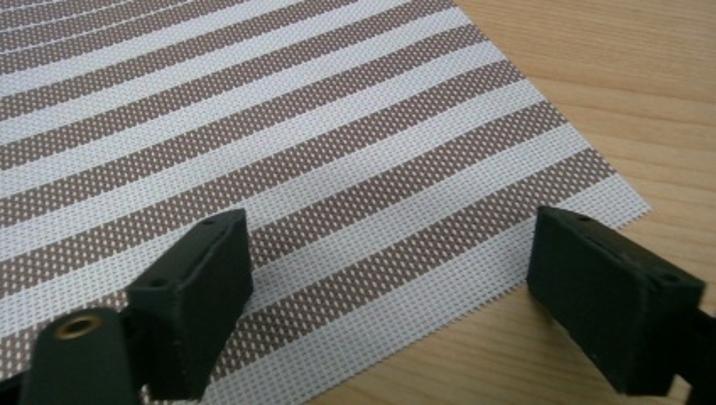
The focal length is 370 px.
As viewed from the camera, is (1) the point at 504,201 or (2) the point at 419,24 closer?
(1) the point at 504,201

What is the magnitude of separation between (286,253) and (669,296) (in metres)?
0.086

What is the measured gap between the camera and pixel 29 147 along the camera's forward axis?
125 millimetres

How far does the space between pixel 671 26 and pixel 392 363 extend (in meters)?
0.173

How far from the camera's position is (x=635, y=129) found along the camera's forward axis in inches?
4.95

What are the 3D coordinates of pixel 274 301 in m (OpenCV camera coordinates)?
(-0.023, 0.027, 0.101)

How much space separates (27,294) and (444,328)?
11.7 centimetres

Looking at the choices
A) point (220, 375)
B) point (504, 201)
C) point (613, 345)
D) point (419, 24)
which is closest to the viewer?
point (613, 345)

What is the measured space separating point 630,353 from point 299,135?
0.340 ft

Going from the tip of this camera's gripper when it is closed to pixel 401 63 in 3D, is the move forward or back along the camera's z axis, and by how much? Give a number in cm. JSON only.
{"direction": "forward", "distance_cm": 2.7}

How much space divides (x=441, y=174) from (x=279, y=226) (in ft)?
0.176

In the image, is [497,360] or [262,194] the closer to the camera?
[497,360]

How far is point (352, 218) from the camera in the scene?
0.366 ft

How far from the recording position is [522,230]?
10.9 centimetres

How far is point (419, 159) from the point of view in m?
0.120

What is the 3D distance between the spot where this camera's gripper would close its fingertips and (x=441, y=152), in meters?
0.033

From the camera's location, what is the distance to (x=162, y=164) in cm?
12.1

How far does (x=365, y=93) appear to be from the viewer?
133 millimetres

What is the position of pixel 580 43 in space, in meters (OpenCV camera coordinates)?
(0.089, -0.064, 0.144)

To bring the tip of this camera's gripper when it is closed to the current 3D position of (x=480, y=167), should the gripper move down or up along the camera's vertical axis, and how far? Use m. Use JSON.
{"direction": "up", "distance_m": 0.020}

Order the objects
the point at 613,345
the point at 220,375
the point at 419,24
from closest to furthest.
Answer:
the point at 613,345
the point at 220,375
the point at 419,24

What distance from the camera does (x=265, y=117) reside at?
0.424 feet

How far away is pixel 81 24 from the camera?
0.152 metres

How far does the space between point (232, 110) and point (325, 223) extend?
5.6 centimetres

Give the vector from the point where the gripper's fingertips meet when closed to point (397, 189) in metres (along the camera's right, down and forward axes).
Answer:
(0.004, -0.013, 0.003)

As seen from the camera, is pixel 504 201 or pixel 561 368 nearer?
pixel 561 368

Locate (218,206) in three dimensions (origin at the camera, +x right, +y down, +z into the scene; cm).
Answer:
(-4.3, 0.1, 11.4)
